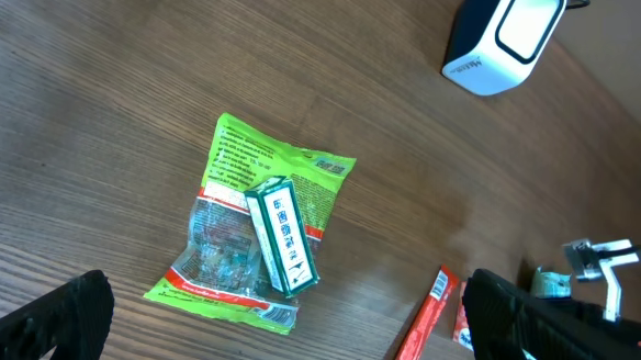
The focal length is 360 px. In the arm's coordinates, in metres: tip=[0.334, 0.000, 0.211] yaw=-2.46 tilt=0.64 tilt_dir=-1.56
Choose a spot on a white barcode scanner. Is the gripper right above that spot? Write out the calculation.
White barcode scanner: at (513, 8)
Where the gripper would land: (177, 210)
Error right in the picture ≈ 0.324 m
Error up in the picture ≈ 0.207 m
Picture right, in the arm's axes = (cos(yaw), sin(yaw)) = (cos(-2.46), sin(-2.46)) = (-0.777, -0.630)
Picture up, in the arm's axes = (-sin(yaw), cos(yaw)) = (0.630, -0.777)
Move = error right × picture right + error up × picture up = 0.324 × (-0.777, -0.630) + 0.207 × (0.630, -0.777) = (-0.121, -0.365) m
New position = tip + move = (0.334, 0.000) + (-0.121, -0.365) = (0.213, -0.365) m
Length of the move = √((-0.121)² + (-0.365)²) = 0.385 m
Lined up (within 0.02 m)? 0.385 ≥ 0.02, so no
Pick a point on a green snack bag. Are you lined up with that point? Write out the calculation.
Green snack bag: at (215, 284)
Where the gripper would land: (177, 210)
Error right in the picture ≈ 0.026 m
Error up in the picture ≈ -0.057 m
Picture right, in the arm's axes = (cos(yaw), sin(yaw)) = (cos(-2.46), sin(-2.46)) = (-0.777, -0.630)
Picture up, in the arm's axes = (-sin(yaw), cos(yaw)) = (0.630, -0.777)
Move = error right × picture right + error up × picture up = 0.026 × (-0.777, -0.630) + (-0.057) × (0.630, -0.777) = (-0.056, 0.028) m
New position = tip + move = (0.334, 0.000) + (-0.056, 0.028) = (0.278, 0.028) m
Length of the move = √((-0.056)² + 0.028²) = 0.063 m
Lined up (within 0.02 m)? 0.063 ≥ 0.02, so no
